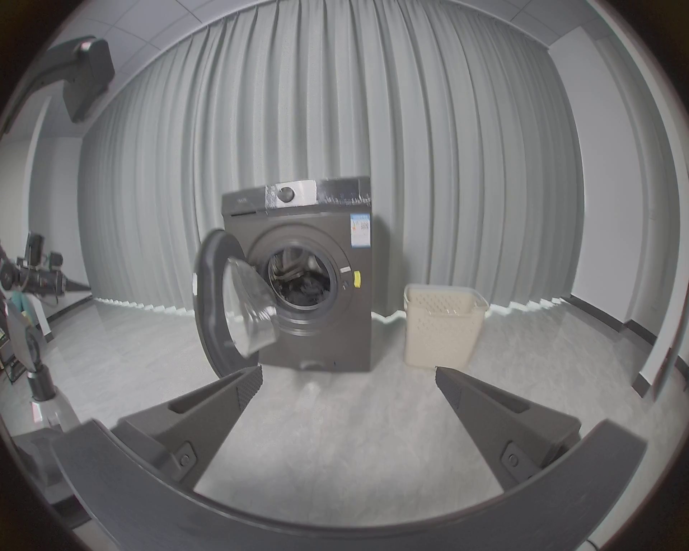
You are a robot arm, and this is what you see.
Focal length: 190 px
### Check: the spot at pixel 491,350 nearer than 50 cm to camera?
no

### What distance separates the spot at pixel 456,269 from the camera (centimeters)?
I'd estimate 120.7 cm.

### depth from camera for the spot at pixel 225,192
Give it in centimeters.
Roughly 112.0 cm.

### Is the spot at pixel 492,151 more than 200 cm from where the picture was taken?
no

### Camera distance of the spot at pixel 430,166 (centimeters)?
The spot at pixel 430,166 sits about 100.3 cm away.

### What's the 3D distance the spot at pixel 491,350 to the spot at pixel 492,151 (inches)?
Somewhere around 51.3 in.

